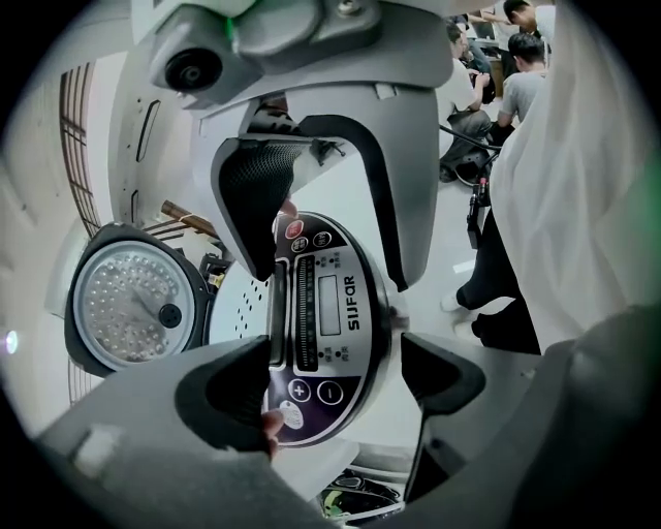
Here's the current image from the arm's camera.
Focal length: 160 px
Depth order question: does the spot at x=277, y=267 come after the spot at x=340, y=303 going away from the camera? Reply YES or NO.
=> YES.
The spot at x=423, y=293 is it farther from camera than the spot at x=297, y=290? Reply YES or NO.
=> YES.
distance from the spot at x=340, y=303 to the spot at x=297, y=290, in cm? Write numbers in words.
=> Three centimetres.
